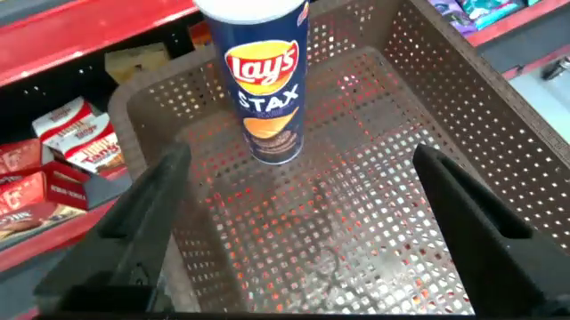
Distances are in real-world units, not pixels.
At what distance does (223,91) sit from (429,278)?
30.2cm

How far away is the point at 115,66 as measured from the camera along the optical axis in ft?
1.81

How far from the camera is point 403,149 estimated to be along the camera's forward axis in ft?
1.13

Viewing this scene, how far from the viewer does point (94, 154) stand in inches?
21.71

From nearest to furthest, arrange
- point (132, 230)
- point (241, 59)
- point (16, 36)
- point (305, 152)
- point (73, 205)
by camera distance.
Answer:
point (132, 230) → point (241, 59) → point (16, 36) → point (305, 152) → point (73, 205)

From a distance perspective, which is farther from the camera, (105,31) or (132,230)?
(105,31)

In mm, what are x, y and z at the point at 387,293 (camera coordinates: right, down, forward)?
(107, 134, 292)

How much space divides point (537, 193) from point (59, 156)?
72.9 cm

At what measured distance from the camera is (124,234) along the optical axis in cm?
7.5

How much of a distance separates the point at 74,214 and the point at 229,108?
0.49 meters

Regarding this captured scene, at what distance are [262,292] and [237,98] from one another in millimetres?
195

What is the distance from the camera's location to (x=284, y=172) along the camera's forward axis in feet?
1.12

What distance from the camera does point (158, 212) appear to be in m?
0.09

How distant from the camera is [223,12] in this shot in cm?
14.3

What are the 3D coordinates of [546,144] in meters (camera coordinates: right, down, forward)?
(0.238, -0.016, 0.257)

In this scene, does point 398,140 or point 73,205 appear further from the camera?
point 73,205

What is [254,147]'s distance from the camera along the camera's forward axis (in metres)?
0.30

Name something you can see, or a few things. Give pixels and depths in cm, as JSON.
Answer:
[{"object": "cart can", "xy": [263, 84], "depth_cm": 19.4}]
